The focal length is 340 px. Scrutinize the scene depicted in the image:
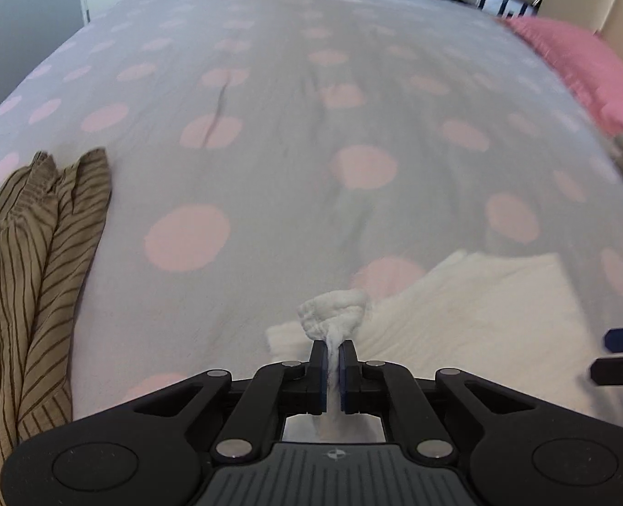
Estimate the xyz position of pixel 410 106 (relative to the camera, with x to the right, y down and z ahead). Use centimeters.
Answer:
(14.0, -21.4, 45.1)

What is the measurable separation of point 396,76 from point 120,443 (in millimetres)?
598

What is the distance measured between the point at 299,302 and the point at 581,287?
1.011 ft

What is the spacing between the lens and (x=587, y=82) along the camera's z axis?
667mm

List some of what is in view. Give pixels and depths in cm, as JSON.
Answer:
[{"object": "pink pillow", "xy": [599, 72], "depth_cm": 64.4}, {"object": "brown striped garment", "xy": [45, 259], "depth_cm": 22.8}]

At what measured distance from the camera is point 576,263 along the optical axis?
31.0 cm

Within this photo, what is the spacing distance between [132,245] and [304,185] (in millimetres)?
170

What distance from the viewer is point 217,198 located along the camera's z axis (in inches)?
12.13

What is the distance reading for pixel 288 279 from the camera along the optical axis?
265 mm

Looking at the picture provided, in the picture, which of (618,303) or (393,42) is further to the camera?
(393,42)

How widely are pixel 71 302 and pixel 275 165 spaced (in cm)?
23.2

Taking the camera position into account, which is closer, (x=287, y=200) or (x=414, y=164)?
(x=287, y=200)

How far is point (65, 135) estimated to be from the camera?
368 millimetres

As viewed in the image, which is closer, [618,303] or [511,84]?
[618,303]

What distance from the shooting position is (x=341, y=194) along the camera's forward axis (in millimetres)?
324

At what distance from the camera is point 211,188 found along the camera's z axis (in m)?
0.315

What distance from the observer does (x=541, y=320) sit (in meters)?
0.197

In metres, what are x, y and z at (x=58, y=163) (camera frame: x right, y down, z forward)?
(-0.319, -0.115, 0.333)
